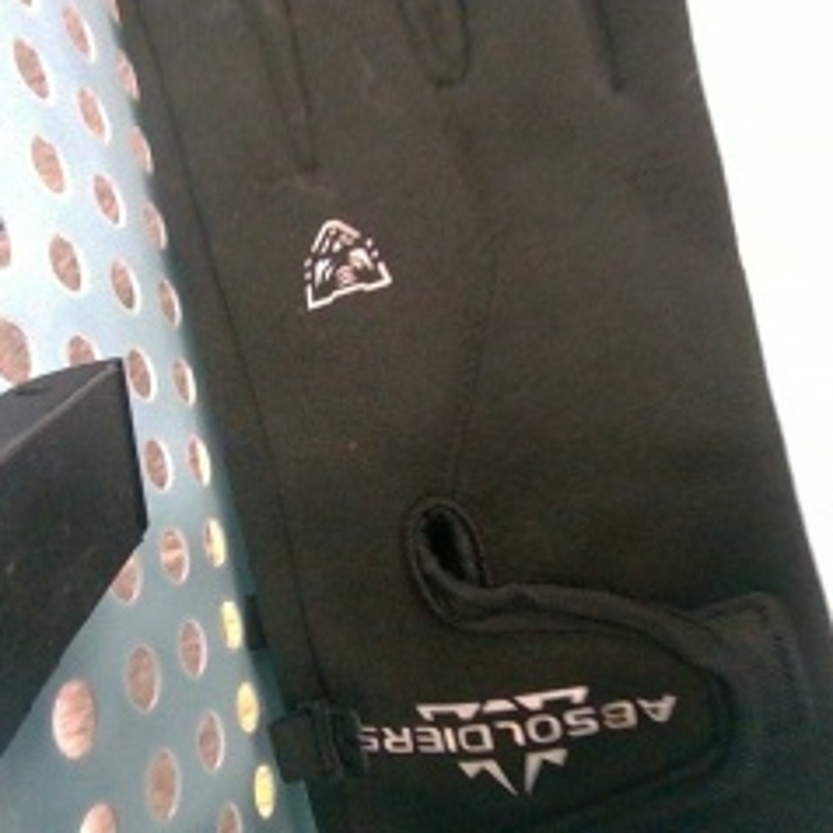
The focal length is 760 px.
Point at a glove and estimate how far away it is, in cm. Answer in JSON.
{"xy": [442, 180], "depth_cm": 12.2}
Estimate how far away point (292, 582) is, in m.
0.127
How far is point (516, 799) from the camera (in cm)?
11.9
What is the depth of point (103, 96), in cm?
13.1
